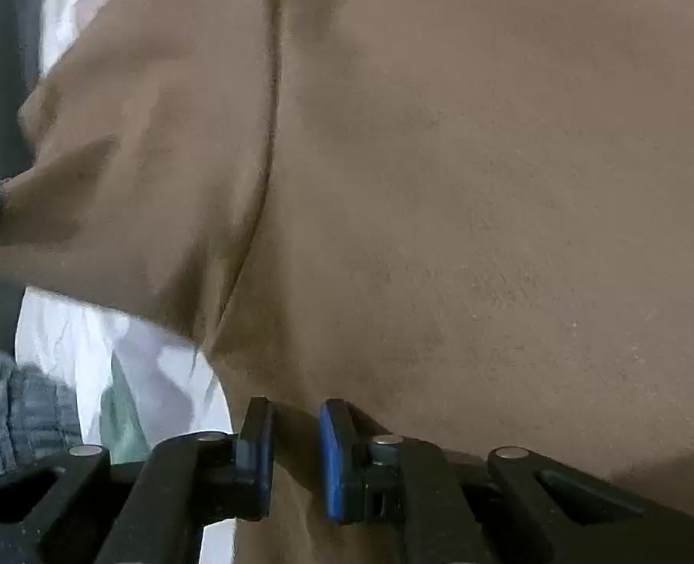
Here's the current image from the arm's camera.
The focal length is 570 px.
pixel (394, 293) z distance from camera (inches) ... 5.8
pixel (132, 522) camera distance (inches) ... 2.6
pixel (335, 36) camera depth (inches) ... 6.9
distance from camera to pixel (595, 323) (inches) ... 4.5
